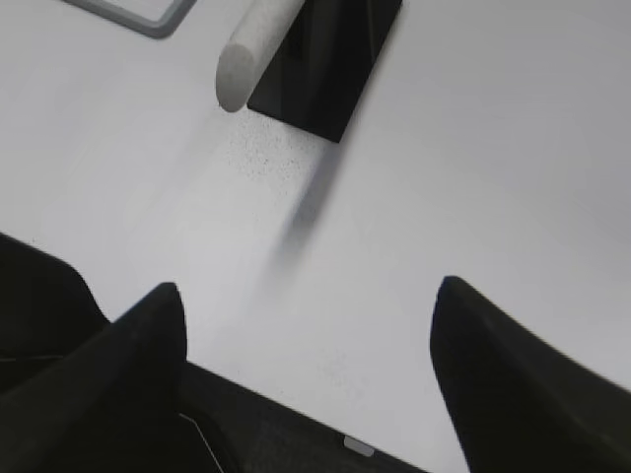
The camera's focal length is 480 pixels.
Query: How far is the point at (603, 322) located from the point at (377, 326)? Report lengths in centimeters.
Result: 15.6 cm
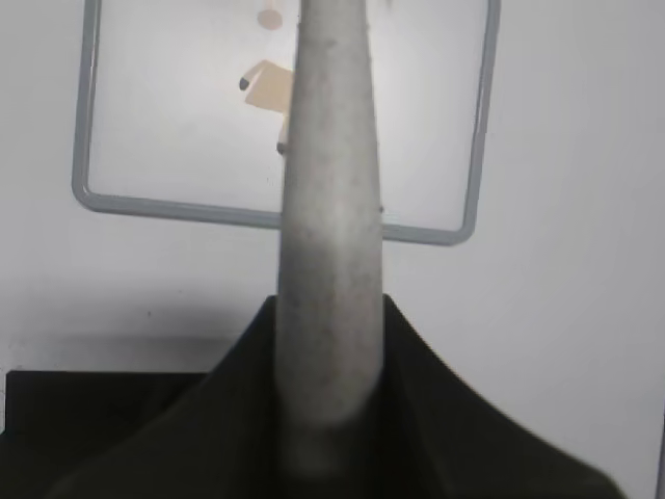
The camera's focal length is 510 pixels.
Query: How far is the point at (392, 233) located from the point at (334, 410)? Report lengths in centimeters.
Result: 21.7 cm
